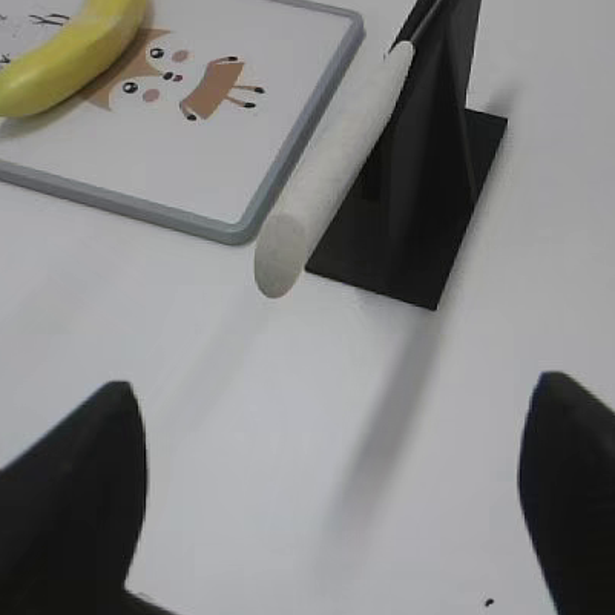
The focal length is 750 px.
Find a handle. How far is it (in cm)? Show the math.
Pixel: (327, 172)
Opposite edges: (308, 151), (355, 178)
Size in the image = √((355 - 308)² + (178 - 151)²) = 54 px
Actual size ≈ 2.0 cm
Distance from the camera = focal length · actual size / size in the image = 750 · 2.0 / 54 = 27.8 cm
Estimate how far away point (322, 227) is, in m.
0.265
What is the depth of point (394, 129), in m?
0.323
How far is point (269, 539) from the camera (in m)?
0.341
